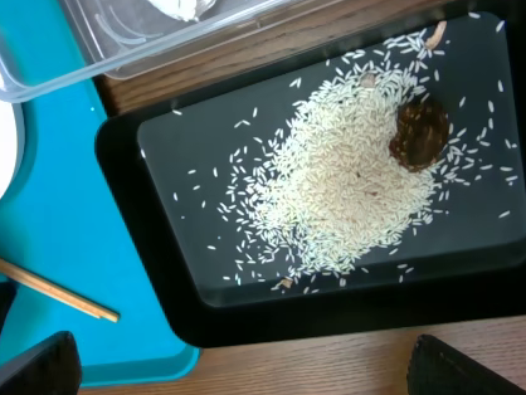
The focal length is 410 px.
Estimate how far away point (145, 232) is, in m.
0.311
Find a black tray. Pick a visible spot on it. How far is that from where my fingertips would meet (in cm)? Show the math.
Where the fingertips would meet: at (241, 355), depth: about 9.5 cm
Black tray: at (503, 272), depth: about 27.8 cm
Forward = object depth - fingertip depth = 27.8 - 9.5 = 18.3 cm
Right of the fingertips: about 18.0 cm
Down from the fingertips: about 1.1 cm
Distance = sqrt(forward^2 + right^2 + down^2) = sqrt(18.3^2 + 18.0^2 + 1.1^2) = 25.7 cm
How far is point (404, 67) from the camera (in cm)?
24.7
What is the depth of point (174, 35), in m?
0.257
